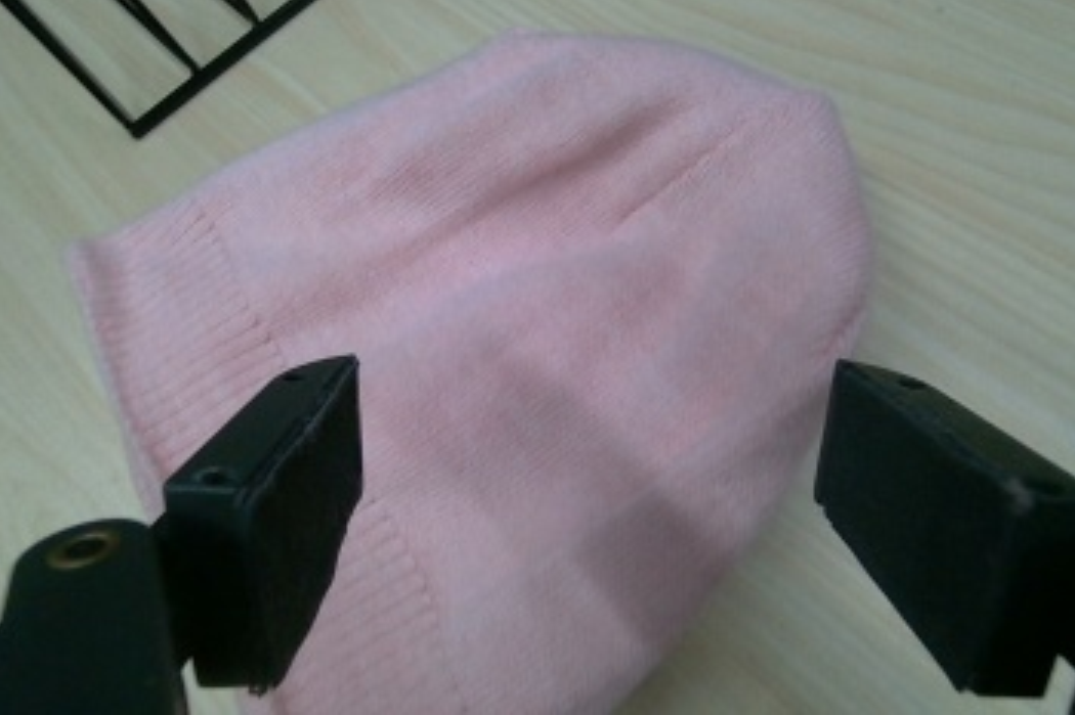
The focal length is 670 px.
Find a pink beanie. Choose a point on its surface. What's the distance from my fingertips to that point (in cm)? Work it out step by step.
Where the fingertips would meet: pixel (576, 385), depth ≈ 11.2 cm
Pink beanie: pixel (563, 231), depth ≈ 18.5 cm
Ahead = object depth - fingertip depth = 18.5 - 11.2 = 7.3 cm
Right of the fingertips ≈ 0.2 cm
Down from the fingertips ≈ -3.8 cm
Total distance = √(ahead² + right² + down²) = √(7.3² + 0.2² + (-3.8)²) = 8.2 cm
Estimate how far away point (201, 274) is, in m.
0.191
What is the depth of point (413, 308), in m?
0.185
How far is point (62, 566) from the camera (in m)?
0.060
